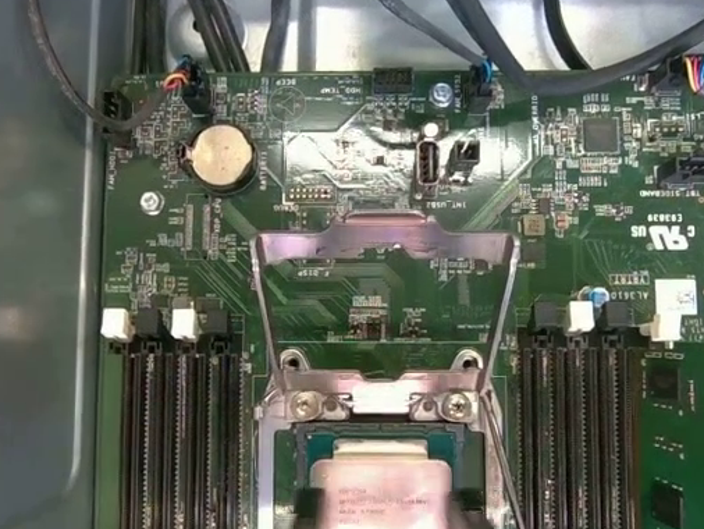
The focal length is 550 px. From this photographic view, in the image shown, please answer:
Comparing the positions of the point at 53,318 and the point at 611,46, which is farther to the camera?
the point at 611,46

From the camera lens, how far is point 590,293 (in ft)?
0.563

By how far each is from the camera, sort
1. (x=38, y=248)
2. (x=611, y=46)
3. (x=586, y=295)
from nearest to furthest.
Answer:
(x=38, y=248), (x=586, y=295), (x=611, y=46)

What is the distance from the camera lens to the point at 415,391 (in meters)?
0.167

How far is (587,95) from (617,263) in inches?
2.22

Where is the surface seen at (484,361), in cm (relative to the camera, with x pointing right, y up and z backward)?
(4.2, -3.0, -17.2)

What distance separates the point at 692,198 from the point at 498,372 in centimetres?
8.5

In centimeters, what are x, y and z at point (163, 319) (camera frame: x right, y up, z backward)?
(-6.0, -1.8, -17.7)

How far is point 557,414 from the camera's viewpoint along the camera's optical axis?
167 mm

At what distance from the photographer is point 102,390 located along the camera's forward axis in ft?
0.566

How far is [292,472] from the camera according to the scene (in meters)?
0.167

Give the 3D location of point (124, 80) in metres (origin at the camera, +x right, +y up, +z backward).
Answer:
(-0.076, 0.062, -0.188)

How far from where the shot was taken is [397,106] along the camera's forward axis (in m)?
0.184

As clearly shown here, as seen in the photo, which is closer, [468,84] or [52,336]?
[52,336]

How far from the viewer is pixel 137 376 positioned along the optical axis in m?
0.171

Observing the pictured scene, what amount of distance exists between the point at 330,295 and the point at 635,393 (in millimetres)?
98

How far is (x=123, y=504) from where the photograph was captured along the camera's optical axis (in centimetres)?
16.8

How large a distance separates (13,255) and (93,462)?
0.071 m

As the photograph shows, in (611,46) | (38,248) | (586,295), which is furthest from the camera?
(611,46)

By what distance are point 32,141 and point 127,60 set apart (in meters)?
0.064

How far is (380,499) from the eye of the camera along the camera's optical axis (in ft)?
0.512

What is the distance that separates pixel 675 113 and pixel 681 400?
9.5 cm

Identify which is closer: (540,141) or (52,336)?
(52,336)
